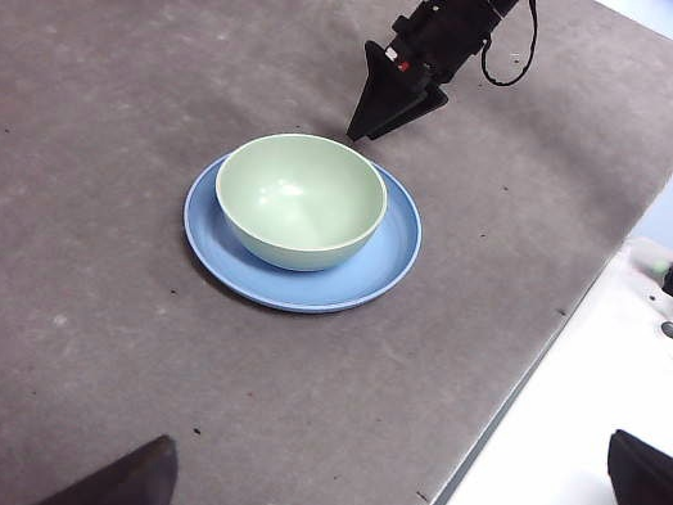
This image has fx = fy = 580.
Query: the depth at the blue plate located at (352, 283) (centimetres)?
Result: 48.6 centimetres
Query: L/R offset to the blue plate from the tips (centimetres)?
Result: 3.7 centimetres left
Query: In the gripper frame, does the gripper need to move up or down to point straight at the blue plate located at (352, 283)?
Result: down
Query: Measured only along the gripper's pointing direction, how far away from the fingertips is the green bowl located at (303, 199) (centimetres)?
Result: 42.4 centimetres
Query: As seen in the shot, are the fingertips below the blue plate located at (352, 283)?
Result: yes
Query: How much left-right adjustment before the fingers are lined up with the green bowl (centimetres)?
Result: 8.4 centimetres left
